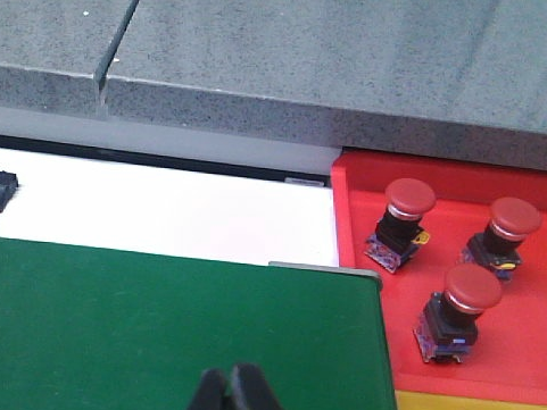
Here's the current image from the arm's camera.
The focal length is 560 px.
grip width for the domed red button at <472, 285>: 3 centimeters
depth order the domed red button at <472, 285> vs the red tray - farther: the red tray
